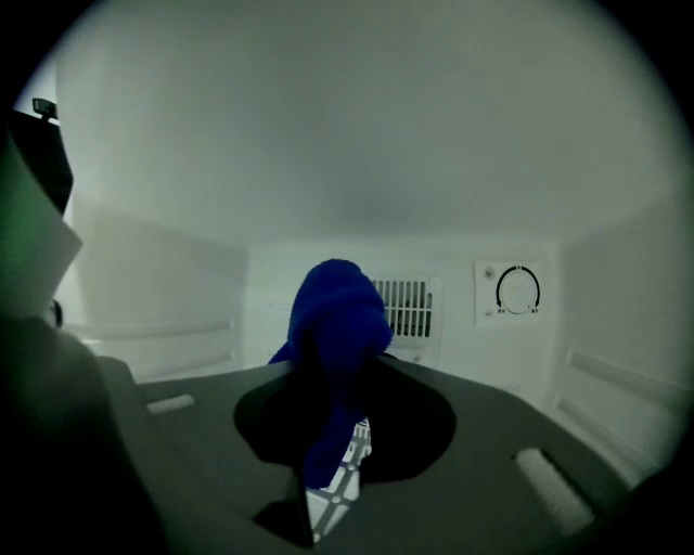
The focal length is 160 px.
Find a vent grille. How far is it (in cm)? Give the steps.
Position in the image: (408, 299)
Edge pixels: (401, 336), (402, 281)
Size in pixels = √((402 - 401)² + (336 - 281)²) = 55 px
True size ≈ 4.7 cm
Depth = focal length × true size / size in pixels = 160 × 4.7 / 55 = 13.7 cm
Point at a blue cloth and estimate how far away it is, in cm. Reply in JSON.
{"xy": [338, 324], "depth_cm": 7.7}
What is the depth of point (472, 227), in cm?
10.8
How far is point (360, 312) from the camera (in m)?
0.079
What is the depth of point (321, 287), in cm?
8.2
